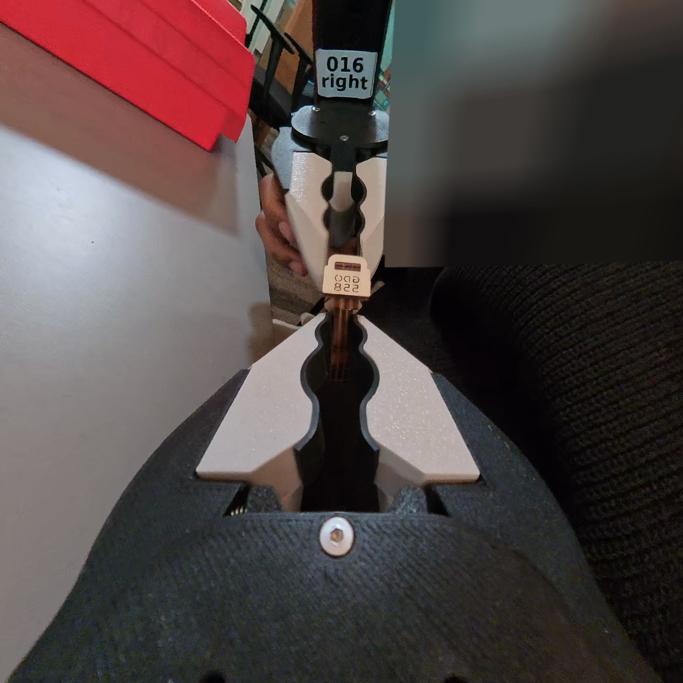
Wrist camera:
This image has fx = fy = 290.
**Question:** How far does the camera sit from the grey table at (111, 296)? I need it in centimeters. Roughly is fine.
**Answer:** 15 cm

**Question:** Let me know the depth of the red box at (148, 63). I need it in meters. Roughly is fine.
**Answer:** 0.25 m

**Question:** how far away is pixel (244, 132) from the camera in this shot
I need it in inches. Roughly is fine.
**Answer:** 17 in

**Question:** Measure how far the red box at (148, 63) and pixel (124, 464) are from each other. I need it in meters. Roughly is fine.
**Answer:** 0.34 m

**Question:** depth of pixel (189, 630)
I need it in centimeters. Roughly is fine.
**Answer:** 4 cm

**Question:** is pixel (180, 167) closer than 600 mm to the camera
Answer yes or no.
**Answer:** Yes

